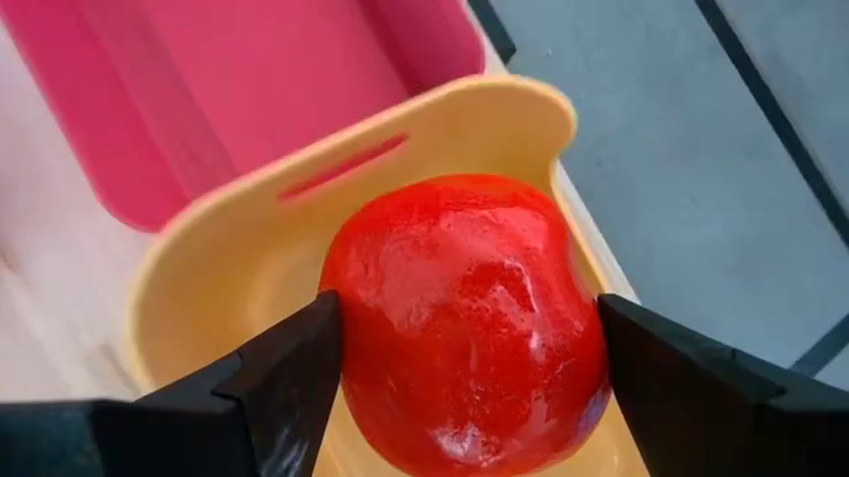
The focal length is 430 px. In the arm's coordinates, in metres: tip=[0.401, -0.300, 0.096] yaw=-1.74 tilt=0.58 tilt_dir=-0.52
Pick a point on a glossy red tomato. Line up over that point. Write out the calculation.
Glossy red tomato: at (458, 318)
Spot straight below the gripper: (472, 314)
Offset right in the picture: about -0.009 m
Offset up in the picture: about -0.002 m
Picture right, in the arm's axes = (cos(yaw), sin(yaw)) = (cos(-1.74), sin(-1.74)) = (-0.168, -0.986)
Picture up, in the arm's axes = (-sin(yaw), cos(yaw)) = (0.986, -0.168)
Move = offset right * picture right + offset up * picture up = -0.009 * (-0.168, -0.986) + (-0.002) * (0.986, -0.168) = (0.000, 0.009) m
Goal = tip + move = (0.401, -0.300) + (0.000, 0.009) = (0.401, -0.291) m
Distance to move = sqrt(0.000^2 + 0.009^2) = 0.009 m
Lined up already (within 0.02 m)? 0.009 < 0.02, so yes
